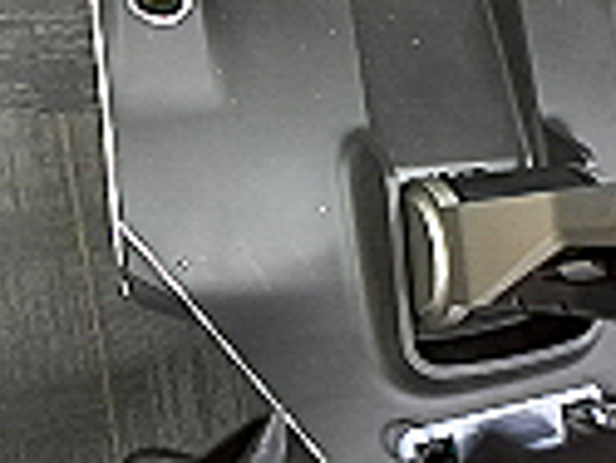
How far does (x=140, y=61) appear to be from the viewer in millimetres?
382

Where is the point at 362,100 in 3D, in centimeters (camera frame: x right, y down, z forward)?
(5.2, -12.3, 41.7)

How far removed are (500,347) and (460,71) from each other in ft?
0.972

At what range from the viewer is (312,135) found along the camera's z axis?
404 mm

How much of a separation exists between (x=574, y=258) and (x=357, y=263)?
0.184 meters

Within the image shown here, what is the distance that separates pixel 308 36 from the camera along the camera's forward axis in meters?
0.414

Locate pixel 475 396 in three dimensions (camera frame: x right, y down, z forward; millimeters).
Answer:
(160, 157, 406)

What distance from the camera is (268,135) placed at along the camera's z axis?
1.301 feet

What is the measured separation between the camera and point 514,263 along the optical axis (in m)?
0.260

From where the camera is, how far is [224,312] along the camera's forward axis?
1.232 ft

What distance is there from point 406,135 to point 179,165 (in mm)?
224

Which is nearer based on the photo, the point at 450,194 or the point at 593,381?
the point at 450,194

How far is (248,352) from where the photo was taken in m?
0.376

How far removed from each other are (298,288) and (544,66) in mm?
355

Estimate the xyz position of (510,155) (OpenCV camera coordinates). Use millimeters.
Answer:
(220, -83, 468)

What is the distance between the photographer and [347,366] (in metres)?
0.387

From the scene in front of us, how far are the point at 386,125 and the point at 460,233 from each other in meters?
0.189

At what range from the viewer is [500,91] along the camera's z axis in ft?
1.581

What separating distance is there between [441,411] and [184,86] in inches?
14.60
